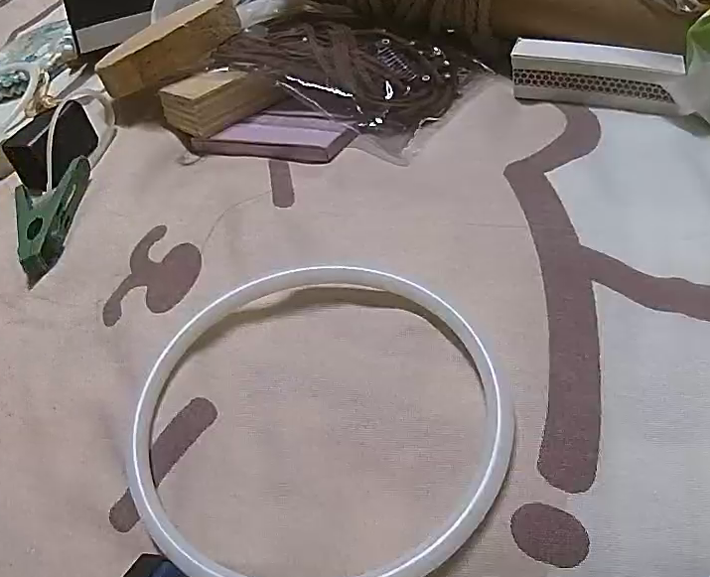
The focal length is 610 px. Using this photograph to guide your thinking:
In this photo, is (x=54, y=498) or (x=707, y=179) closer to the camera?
(x=54, y=498)

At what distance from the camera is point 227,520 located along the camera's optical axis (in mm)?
111

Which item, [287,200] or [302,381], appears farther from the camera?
[287,200]

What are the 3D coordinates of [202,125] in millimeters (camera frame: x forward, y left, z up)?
(222, 59, 62)

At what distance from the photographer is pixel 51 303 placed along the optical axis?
0.169 metres

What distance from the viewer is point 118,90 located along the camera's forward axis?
0.780 feet

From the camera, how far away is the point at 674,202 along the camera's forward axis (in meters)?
0.160

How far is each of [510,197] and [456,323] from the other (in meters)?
0.053

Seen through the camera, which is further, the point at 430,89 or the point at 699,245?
the point at 430,89

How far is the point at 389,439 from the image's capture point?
11.9 cm

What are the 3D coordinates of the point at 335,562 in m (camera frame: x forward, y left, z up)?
(0.102, 0.005, -0.048)

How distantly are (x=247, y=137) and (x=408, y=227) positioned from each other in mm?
85

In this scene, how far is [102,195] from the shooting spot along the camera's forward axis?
0.209m

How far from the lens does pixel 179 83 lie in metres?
0.232

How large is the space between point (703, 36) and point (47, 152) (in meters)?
0.244

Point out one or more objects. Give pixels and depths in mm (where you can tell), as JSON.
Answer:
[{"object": "green clip", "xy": [50, 213], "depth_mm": 192}, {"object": "white ring", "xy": [323, 438]}]

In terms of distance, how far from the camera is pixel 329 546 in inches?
4.09

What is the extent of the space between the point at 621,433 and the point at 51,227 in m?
0.180
